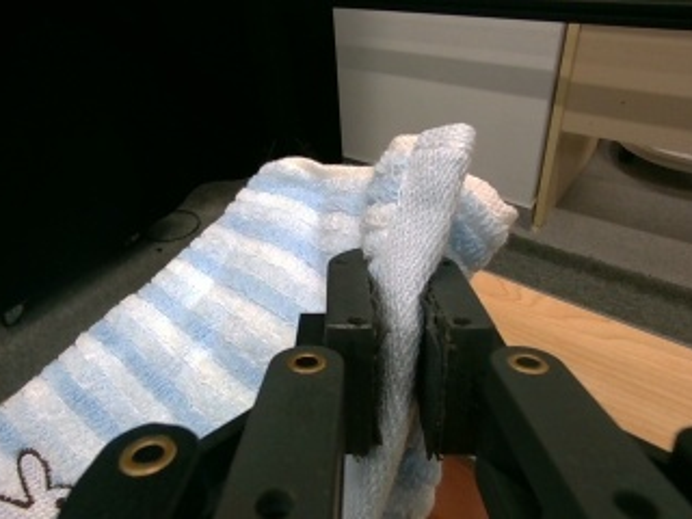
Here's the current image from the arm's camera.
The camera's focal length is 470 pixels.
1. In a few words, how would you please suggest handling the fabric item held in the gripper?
Grip firmly and lift slowly
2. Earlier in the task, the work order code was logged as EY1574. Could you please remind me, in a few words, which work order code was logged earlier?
EY1574
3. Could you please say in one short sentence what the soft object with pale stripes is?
It is a blue and white striped towel.
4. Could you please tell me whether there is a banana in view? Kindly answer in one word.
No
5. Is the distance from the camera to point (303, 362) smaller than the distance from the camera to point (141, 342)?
Yep.
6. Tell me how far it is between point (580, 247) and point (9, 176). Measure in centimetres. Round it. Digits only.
149
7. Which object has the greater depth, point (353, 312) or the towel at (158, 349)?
towel at (158, 349)
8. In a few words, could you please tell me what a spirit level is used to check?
Whether a surface is level
